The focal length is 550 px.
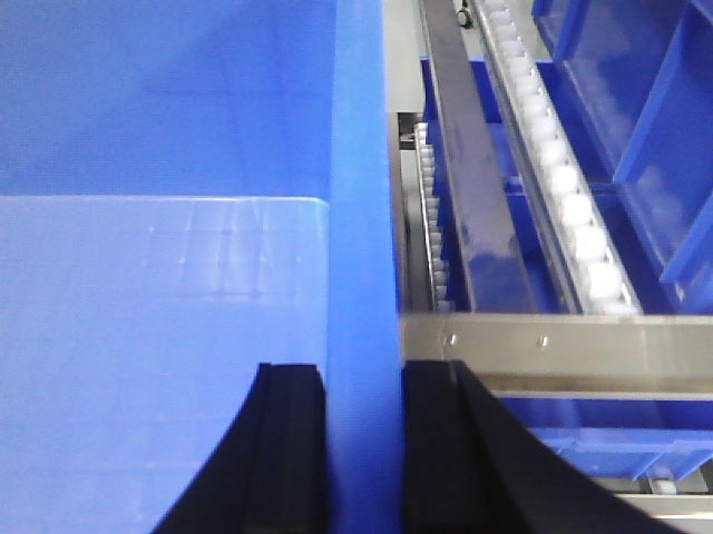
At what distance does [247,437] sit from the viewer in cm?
8.7

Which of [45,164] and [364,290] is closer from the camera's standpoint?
[364,290]

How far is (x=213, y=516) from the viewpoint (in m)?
0.070

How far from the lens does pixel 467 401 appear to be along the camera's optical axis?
95 millimetres

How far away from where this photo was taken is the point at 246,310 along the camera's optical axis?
28.9 cm

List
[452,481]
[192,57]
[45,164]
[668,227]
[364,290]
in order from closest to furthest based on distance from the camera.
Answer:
[452,481], [364,290], [192,57], [45,164], [668,227]

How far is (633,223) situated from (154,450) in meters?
0.389

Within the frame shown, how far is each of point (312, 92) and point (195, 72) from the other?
0.054 metres

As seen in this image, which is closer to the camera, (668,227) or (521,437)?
(521,437)

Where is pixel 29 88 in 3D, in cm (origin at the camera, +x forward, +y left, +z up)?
(25.5, 15.2, 7.4)

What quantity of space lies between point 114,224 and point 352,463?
0.861 feet

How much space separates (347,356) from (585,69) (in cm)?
56.7

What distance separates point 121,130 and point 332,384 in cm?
22.4

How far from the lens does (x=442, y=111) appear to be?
19.27 inches

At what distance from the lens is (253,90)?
263 millimetres

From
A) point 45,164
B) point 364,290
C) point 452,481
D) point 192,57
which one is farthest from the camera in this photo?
point 45,164

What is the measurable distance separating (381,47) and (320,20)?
0.046m

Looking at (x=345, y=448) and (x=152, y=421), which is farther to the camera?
(x=152, y=421)

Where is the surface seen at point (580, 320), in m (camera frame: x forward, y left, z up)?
(0.346, -0.139, -0.046)

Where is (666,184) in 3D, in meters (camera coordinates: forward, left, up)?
(0.394, -0.219, 0.045)

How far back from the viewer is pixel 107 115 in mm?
271

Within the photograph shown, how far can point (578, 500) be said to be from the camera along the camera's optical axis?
67mm

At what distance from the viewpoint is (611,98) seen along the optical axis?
19.95 inches
